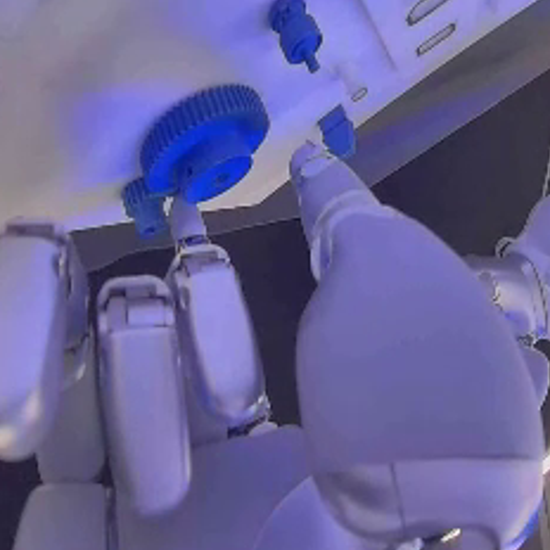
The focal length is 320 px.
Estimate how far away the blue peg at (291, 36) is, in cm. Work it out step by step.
True size ≈ 1.4 cm
Edge pixels: (277, 43), (316, 25)
Size in the image = sqrt((316 - 277)^2 + (43 - 25)^2) = 43 px
Distance from the camera = focal length * true size / size in the image = 320 * 1.4 / 43 = 10.4 cm
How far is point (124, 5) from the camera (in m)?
0.07
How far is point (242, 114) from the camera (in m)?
0.13
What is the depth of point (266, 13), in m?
0.10
